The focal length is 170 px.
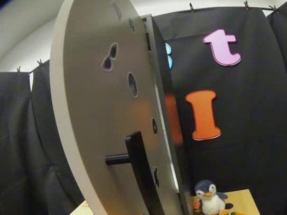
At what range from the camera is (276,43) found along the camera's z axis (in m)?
0.699

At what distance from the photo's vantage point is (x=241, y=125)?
785 mm

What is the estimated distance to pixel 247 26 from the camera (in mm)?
774

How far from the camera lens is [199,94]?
0.872 meters

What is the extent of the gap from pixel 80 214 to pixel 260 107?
111.3cm

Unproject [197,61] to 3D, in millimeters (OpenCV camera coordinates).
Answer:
(273, -296, 879)

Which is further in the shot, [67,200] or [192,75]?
[67,200]

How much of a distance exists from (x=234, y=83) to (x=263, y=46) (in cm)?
31.7

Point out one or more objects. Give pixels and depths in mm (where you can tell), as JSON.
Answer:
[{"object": "toy penguin", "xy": [211, 200], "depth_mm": 563}, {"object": "shoe cabinet door", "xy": [97, 123]}]

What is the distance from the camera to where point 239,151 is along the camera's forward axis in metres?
0.782

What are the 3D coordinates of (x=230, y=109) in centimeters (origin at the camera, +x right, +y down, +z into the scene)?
(43.9, -0.5, 81.4)

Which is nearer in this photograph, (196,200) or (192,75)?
(196,200)

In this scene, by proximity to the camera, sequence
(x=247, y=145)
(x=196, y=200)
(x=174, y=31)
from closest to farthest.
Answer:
(x=196, y=200)
(x=247, y=145)
(x=174, y=31)

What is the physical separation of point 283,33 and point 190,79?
2.175ft

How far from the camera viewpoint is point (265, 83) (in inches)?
29.13

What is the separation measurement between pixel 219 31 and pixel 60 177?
4.960 feet

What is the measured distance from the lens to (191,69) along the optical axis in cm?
89.0

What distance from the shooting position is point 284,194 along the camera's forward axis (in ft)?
2.075
